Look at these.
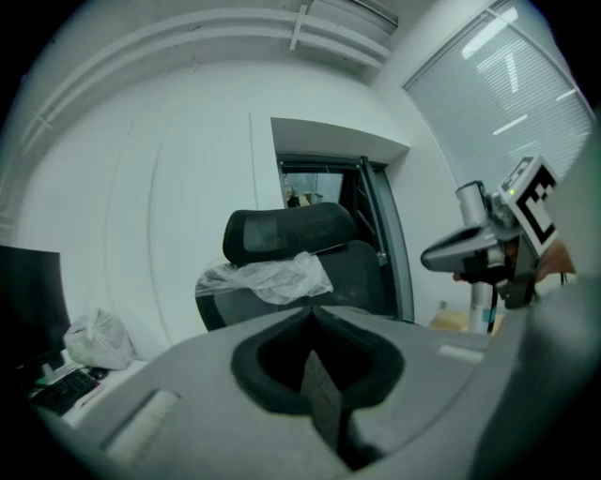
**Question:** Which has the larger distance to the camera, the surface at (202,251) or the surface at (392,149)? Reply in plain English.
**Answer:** Of the surface at (202,251) and the surface at (392,149), the camera is farther from the surface at (392,149).

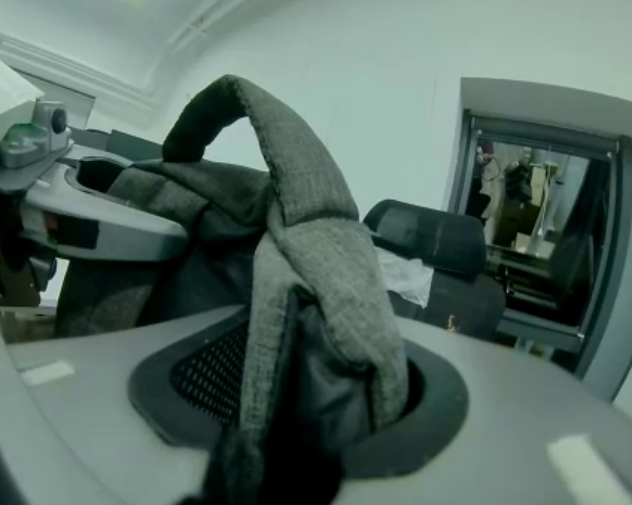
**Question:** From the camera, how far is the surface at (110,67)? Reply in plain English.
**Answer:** The surface at (110,67) has a depth from the camera of 1.943 m.

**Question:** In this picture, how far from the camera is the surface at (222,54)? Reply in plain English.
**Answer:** The depth of the surface at (222,54) is 1.882 m.

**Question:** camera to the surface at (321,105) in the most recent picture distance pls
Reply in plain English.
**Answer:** The surface at (321,105) in the most recent picture is at a depth of 1.106 m.

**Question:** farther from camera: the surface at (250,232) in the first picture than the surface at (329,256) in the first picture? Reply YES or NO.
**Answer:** NO

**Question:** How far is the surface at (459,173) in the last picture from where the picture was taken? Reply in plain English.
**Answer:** The surface at (459,173) in the last picture lies at roughly 0.962 m from the camera.

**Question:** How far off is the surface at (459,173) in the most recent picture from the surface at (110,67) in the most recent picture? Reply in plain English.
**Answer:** The real-world distance between the surface at (110,67) in the most recent picture and the surface at (459,173) in the most recent picture is approximately 4.738 m.

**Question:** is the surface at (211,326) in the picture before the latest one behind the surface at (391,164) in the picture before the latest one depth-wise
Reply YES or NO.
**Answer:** NO

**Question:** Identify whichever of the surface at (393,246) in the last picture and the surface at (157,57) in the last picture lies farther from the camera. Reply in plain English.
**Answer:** Of the surface at (393,246) in the last picture and the surface at (157,57) in the last picture, the one sitting further away is the surface at (157,57) in the last picture.

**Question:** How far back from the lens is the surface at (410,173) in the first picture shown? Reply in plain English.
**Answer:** The surface at (410,173) in the first picture shown lies at roughly 1.141 m from the camera.

